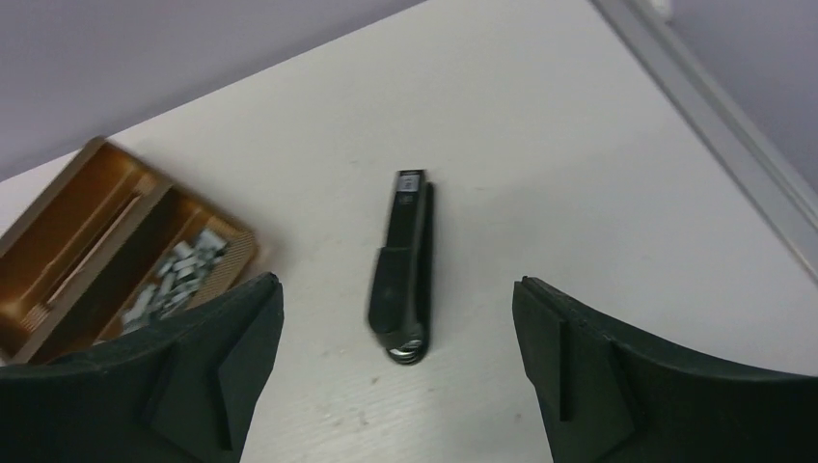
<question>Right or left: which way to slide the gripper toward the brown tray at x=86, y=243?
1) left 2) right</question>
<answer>1</answer>
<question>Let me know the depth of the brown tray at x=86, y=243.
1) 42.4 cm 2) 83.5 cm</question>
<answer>1</answer>
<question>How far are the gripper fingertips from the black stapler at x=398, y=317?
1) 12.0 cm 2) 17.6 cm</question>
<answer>1</answer>
